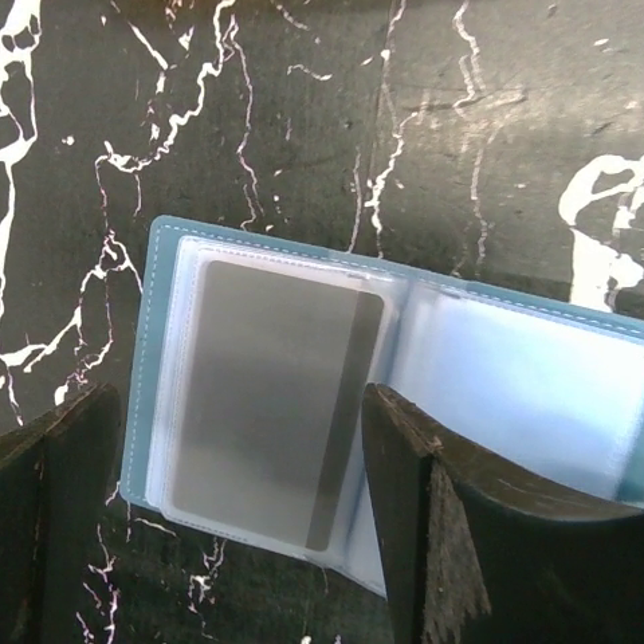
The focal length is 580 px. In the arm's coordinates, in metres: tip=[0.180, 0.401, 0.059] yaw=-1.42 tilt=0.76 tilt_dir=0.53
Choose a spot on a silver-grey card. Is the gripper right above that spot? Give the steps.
Silver-grey card: pixel (267, 403)
Spot straight below the gripper: (273, 367)
Gap right in the picture ≈ -0.003 m
Gap up in the picture ≈ -0.011 m
Picture right, in the arm's axes = (cos(yaw), sin(yaw)) = (cos(-1.42), sin(-1.42)) = (0.150, -0.989)
Picture up, in the arm's axes = (-sin(yaw), cos(yaw)) = (0.989, 0.150)
Move = gap right * picture right + gap up * picture up = -0.003 * (0.150, -0.989) + (-0.011) * (0.989, 0.150) = (-0.011, 0.001) m
Goal = tip + move = (0.180, 0.401) + (-0.011, 0.001) = (0.169, 0.402) m
Distance to move = sqrt((-0.011)^2 + 0.001^2) = 0.011 m
Lined up (within 0.02 m)? 0.011 < 0.02, so yes
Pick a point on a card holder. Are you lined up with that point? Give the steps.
Card holder: pixel (529, 368)
Spot straight below the gripper: (273, 367)
Gap right in the picture ≈ 0.071 m
Gap up in the picture ≈ 0.007 m
Picture right, in the arm's axes = (cos(yaw), sin(yaw)) = (cos(-1.42), sin(-1.42)) = (0.150, -0.989)
Picture up, in the arm's axes = (-sin(yaw), cos(yaw)) = (0.989, 0.150)
Move = gap right * picture right + gap up * picture up = 0.071 * (0.150, -0.989) + 0.007 * (0.989, 0.150) = (0.018, -0.069) m
Goal = tip + move = (0.180, 0.401) + (0.018, -0.069) = (0.198, 0.332) m
Distance to move = sqrt(0.018^2 + (-0.069)^2) = 0.071 m
Lined up (within 0.02 m)? 0.071 >= 0.02, so no
